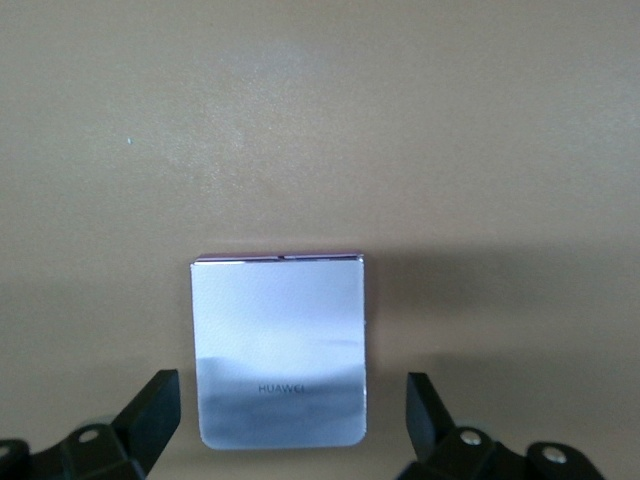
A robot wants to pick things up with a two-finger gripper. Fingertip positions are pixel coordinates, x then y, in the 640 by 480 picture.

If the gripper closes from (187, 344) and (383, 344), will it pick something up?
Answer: Yes

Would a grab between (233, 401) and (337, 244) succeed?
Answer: No

